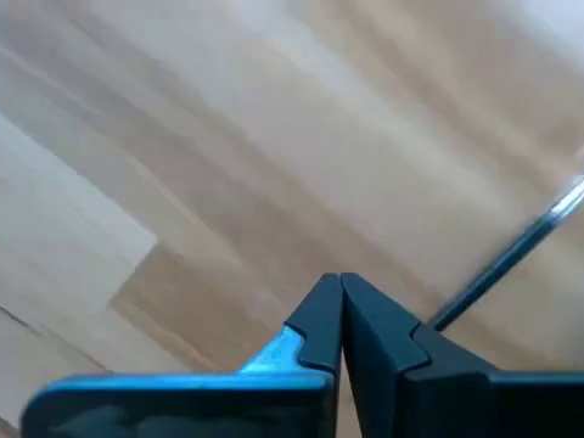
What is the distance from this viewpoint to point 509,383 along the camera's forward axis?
34 mm

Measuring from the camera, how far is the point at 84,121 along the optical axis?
15.7cm

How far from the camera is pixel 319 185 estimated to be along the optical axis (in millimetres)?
160

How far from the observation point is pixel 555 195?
0.537ft

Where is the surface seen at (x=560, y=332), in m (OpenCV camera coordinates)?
(0.113, 0.048, 0.161)

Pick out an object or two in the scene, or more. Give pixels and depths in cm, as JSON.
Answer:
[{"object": "brush", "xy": [512, 257], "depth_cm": 16.2}]

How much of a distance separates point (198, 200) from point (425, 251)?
0.09 m

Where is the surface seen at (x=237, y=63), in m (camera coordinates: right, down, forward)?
(-0.022, -0.063, 0.161)

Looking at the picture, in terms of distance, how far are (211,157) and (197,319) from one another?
0.209 feet

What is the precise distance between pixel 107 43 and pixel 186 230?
8.1 cm

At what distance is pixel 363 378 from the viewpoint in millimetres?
80

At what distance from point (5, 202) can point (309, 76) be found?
12.8cm

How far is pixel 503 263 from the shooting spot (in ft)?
0.53

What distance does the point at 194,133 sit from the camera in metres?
0.16

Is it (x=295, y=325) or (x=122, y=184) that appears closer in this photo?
(x=295, y=325)

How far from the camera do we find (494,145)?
0.537 feet

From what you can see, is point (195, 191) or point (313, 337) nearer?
point (313, 337)
